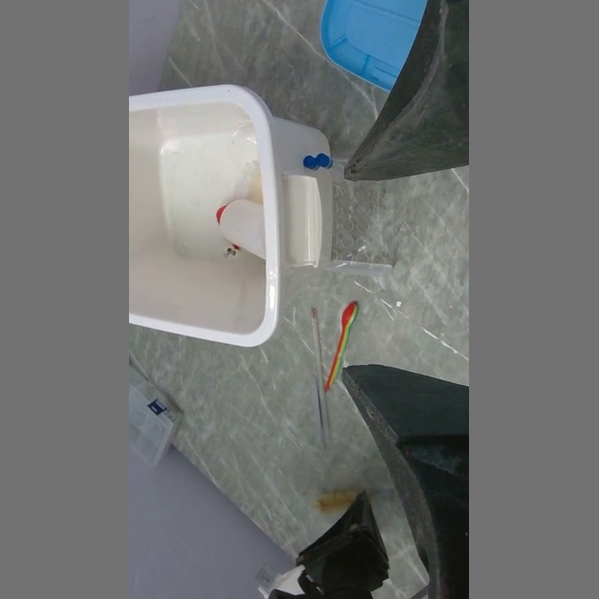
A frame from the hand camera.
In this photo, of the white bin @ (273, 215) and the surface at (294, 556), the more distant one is the surface at (294, 556).
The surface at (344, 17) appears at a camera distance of 15.7 inches.
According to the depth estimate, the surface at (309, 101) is 17.9 inches from the camera.
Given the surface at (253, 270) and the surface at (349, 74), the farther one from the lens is the surface at (253, 270).
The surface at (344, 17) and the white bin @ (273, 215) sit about 10.1 inches from each other.
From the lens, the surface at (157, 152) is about 22.7 inches away.
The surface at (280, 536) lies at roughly 28.6 inches from the camera.
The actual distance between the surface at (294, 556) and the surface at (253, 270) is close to 20.4 inches.
